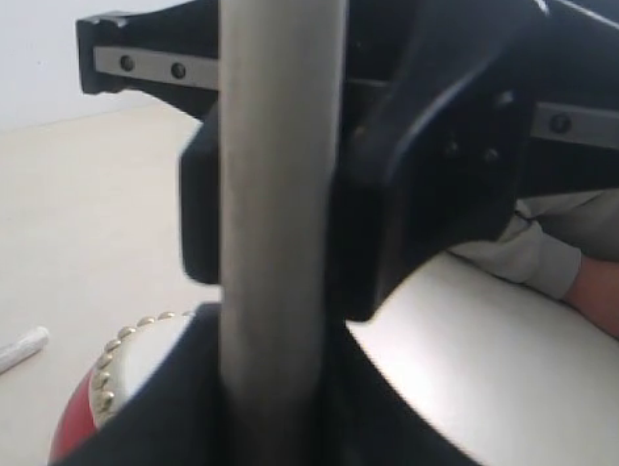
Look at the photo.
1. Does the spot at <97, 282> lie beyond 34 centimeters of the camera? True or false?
true
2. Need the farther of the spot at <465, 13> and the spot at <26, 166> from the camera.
The spot at <26, 166> is the farther one.
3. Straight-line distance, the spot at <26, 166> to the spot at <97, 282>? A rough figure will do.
It comes to 21 centimeters.
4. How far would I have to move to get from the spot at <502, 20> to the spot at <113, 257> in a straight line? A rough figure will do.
Looks like 50 centimeters.
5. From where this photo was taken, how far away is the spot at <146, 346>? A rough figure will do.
About 32 centimeters from the camera.
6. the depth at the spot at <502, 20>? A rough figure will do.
Depth: 13 centimeters.
